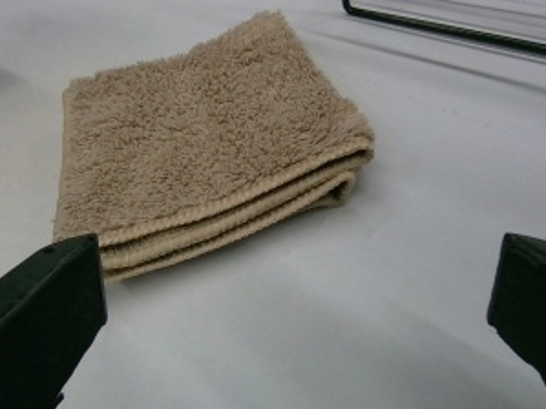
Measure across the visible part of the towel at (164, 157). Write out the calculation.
True size ~ 12.5 cm
Endpoints: (59, 195), (337, 95)
Size in the image = sqrt((337 - 59)**2 + (195 - 95)**2) = 295 px
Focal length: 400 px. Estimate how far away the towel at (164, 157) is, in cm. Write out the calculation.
Depth = focal length * true size / size in the image = 400 * 12.5 / 295 = 16.9 cm
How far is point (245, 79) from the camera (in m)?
0.193
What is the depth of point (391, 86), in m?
0.196
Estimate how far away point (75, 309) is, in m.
0.077
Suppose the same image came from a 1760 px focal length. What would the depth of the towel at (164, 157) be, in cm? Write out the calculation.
Depth = focal length * true size / size in the image = 1760 * 12.5 / 295 = 74.6 cm
